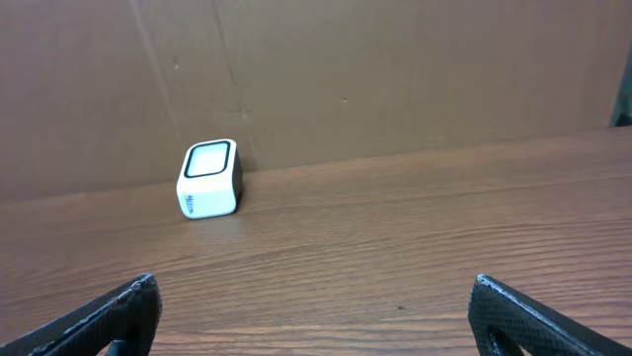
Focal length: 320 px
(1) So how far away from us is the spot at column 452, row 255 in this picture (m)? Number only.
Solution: 0.350
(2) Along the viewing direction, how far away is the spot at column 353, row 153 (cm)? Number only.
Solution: 62.7
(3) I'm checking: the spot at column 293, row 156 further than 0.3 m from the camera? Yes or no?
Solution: yes
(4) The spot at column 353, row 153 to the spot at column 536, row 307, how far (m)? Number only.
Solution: 0.560
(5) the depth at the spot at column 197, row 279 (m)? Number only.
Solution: 0.384
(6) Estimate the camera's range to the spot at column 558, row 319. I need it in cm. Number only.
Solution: 6.6
